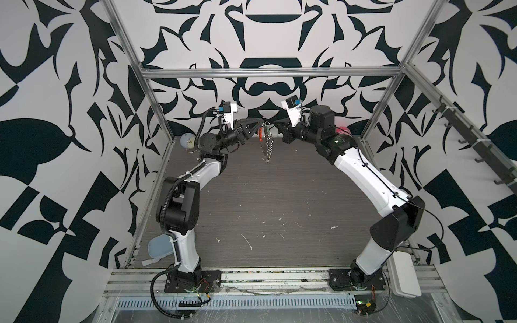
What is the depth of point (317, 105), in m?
0.601
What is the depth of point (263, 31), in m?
0.842
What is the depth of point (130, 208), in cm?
91.2
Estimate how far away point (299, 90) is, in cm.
105.7
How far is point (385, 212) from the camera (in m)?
0.467
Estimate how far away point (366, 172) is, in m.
0.512
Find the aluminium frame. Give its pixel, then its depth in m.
(146, 74), 0.956 m
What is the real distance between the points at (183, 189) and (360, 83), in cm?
97.6
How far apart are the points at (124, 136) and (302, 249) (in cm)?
88.0
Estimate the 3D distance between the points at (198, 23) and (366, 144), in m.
1.119
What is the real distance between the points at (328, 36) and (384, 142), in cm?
62.4
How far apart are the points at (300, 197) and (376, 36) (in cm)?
77.3
